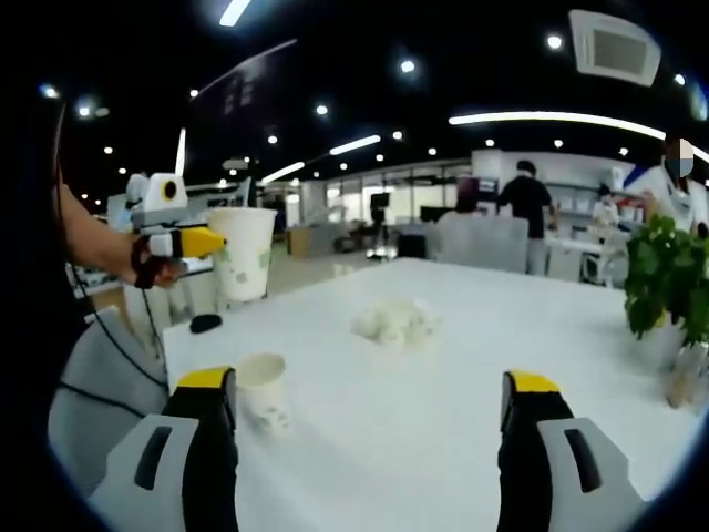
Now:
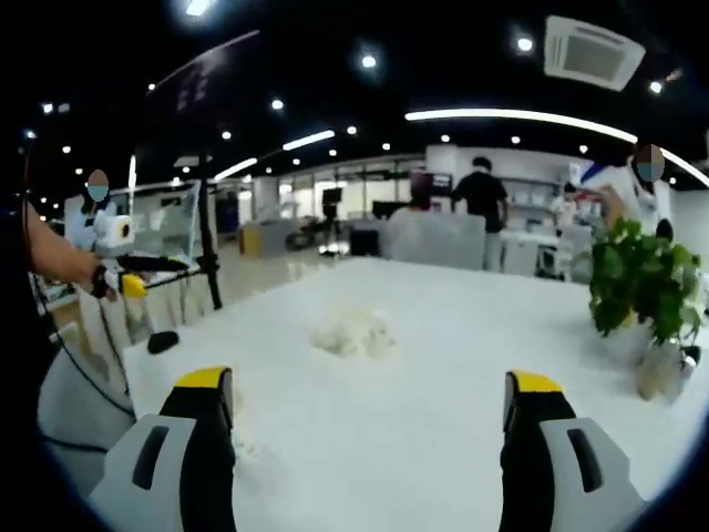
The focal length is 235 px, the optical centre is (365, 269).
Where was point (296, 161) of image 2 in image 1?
[343, 165]
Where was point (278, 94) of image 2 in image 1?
[322, 100]
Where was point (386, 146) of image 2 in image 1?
[432, 151]
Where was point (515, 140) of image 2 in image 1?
[558, 143]
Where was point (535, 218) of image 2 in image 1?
[580, 225]
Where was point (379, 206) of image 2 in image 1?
[426, 211]
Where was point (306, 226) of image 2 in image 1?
[354, 230]
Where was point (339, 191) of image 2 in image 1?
[387, 195]
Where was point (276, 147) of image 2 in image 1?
[323, 152]
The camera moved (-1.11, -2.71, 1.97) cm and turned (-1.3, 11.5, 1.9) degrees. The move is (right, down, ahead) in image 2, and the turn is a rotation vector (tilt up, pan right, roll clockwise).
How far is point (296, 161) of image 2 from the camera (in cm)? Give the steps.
Same point in image 1: (343, 165)
Lens distortion: too large to triangulate
Estimated depth ≈ 552.4 cm
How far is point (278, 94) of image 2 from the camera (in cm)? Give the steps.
Same point in image 1: (322, 100)
Lens distortion: too large to triangulate
Estimated depth ≈ 250.3 cm
